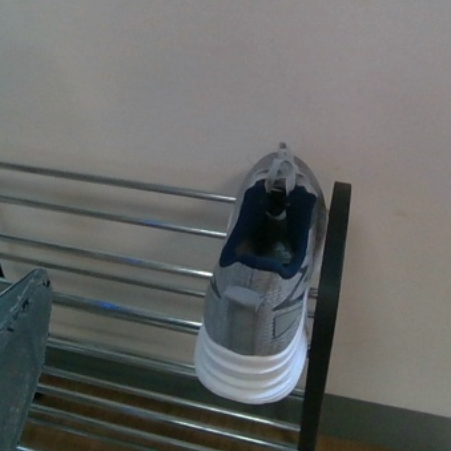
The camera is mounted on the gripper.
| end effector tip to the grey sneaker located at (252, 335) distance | 0.30 m |
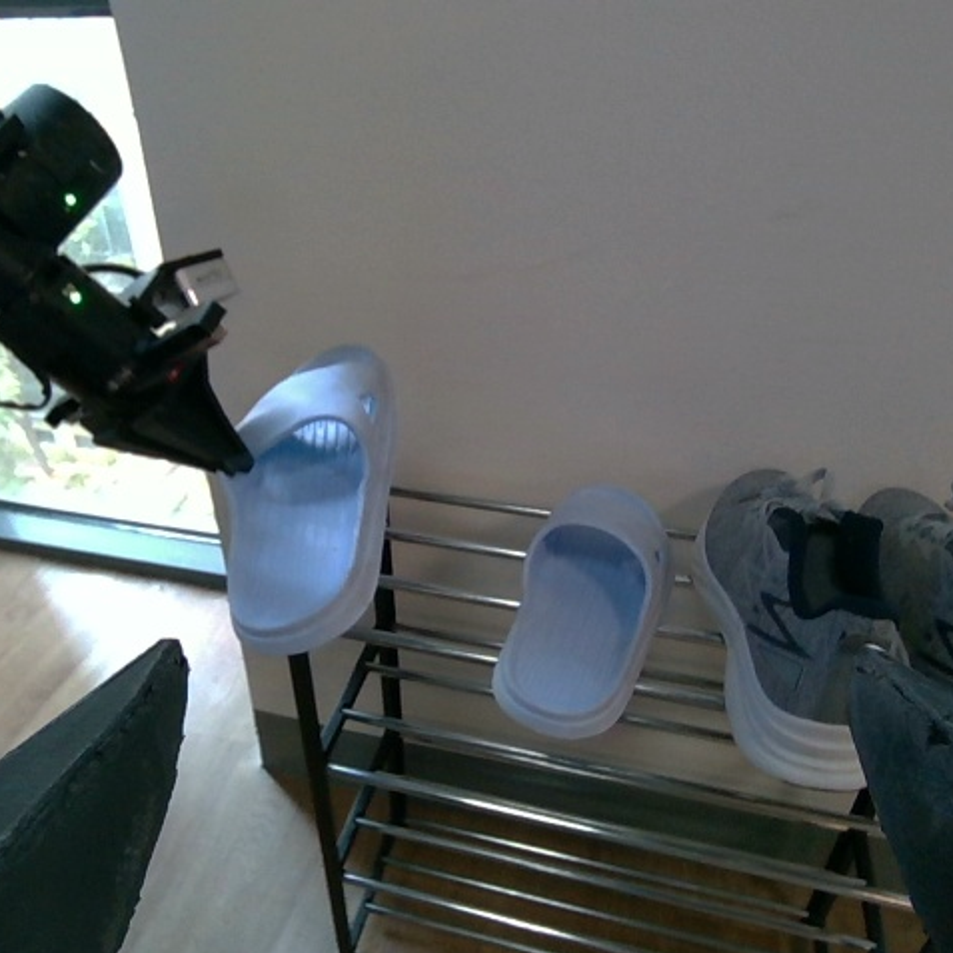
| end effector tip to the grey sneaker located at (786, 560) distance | 0.41 m |
